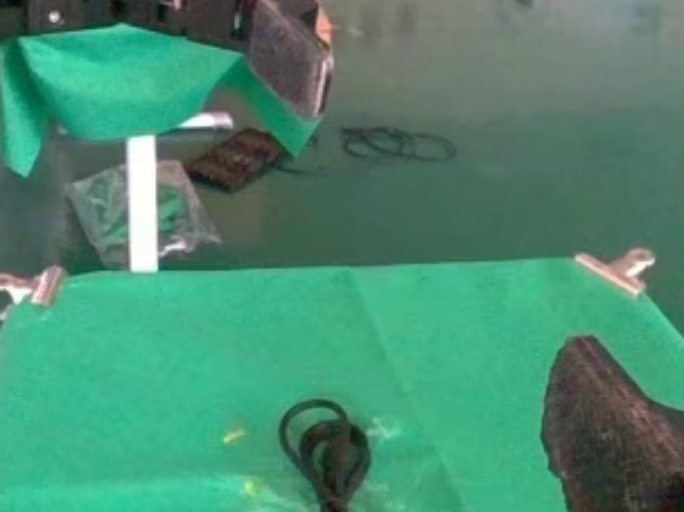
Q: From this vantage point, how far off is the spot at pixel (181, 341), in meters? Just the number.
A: 0.809
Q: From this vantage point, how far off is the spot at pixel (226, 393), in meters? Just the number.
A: 0.759
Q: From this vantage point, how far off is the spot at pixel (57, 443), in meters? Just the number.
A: 0.693
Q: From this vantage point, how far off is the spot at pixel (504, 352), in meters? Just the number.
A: 0.839
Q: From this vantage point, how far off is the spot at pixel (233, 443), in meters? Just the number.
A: 0.713
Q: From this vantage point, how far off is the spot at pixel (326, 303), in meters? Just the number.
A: 0.873
